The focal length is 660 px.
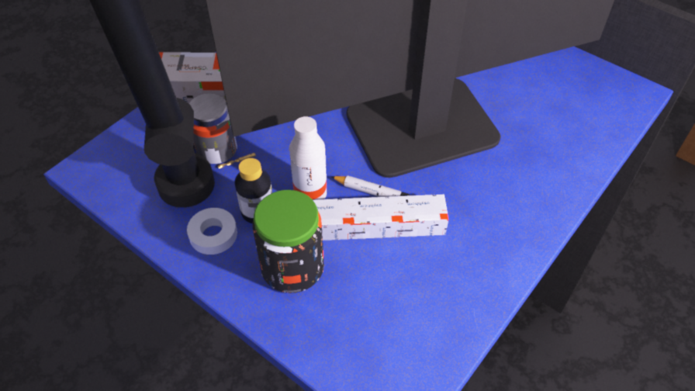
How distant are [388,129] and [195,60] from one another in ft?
1.078

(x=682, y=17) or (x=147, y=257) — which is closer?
(x=147, y=257)

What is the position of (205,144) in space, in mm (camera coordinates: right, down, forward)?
(-217, -77, 1005)

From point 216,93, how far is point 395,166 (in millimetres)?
304

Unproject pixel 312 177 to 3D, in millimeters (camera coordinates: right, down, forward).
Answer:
(-50, -26, 944)

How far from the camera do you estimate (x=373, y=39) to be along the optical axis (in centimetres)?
90.6

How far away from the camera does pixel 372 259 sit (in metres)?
0.938

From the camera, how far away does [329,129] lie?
1092 millimetres

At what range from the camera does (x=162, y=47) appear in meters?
2.460

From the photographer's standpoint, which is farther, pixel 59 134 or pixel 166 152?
pixel 59 134

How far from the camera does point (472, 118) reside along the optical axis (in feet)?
3.589

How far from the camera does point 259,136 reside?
108.3 centimetres

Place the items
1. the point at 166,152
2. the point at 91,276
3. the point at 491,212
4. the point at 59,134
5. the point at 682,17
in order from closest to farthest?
the point at 166,152 < the point at 491,212 < the point at 682,17 < the point at 91,276 < the point at 59,134

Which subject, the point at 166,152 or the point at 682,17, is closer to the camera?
the point at 166,152

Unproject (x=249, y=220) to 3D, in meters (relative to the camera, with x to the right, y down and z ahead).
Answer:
(-0.144, 0.037, 0.972)

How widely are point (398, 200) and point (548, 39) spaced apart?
36.0 centimetres

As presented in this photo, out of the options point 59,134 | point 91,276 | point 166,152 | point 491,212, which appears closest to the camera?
point 166,152

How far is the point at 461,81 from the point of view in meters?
1.149

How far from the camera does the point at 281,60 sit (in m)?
0.875

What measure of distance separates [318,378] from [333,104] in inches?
15.42

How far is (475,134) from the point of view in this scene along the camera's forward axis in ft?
3.516

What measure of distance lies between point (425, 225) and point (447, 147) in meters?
0.171

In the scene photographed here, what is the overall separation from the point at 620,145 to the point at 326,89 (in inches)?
19.47
